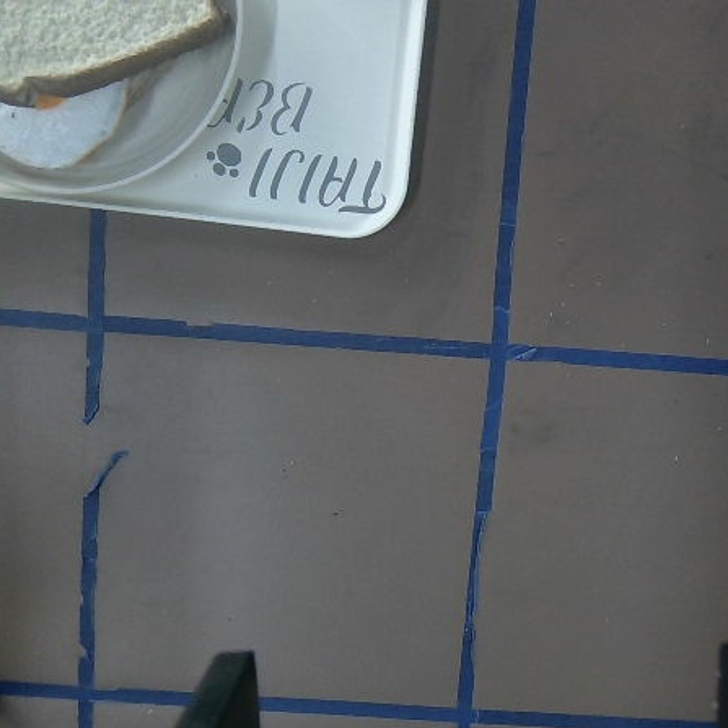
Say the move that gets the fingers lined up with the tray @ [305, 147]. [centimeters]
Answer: 8.4 cm left, 16.8 cm up
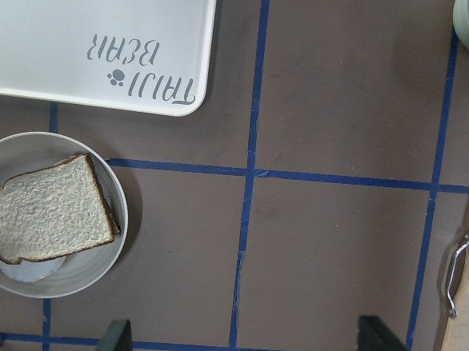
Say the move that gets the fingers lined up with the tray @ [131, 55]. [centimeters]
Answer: 11.2 cm left, 18.8 cm up
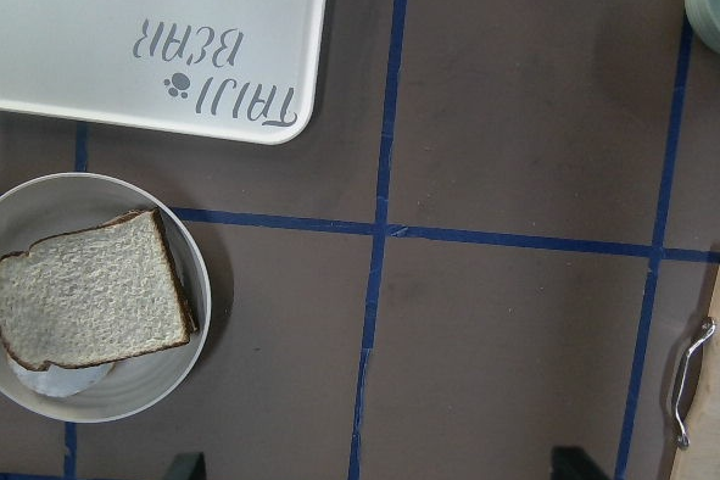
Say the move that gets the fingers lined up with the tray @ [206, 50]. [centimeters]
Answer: 11.2 cm left, 18.8 cm up
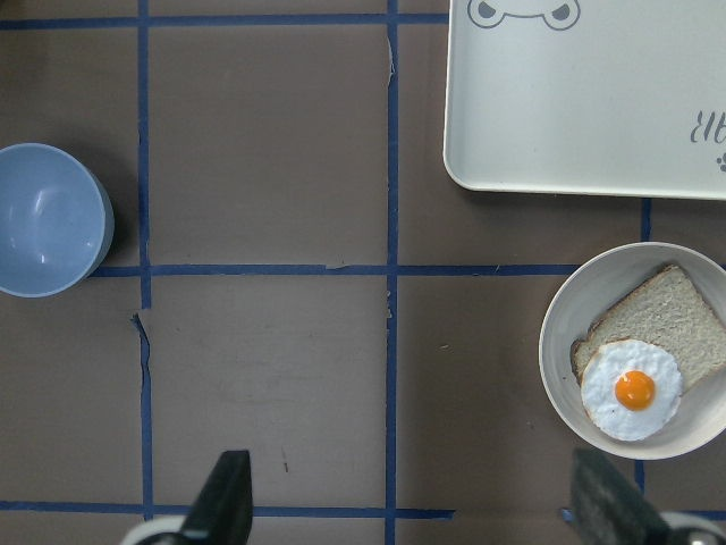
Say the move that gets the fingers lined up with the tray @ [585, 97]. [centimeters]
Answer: 19.1 cm right, 18.5 cm up
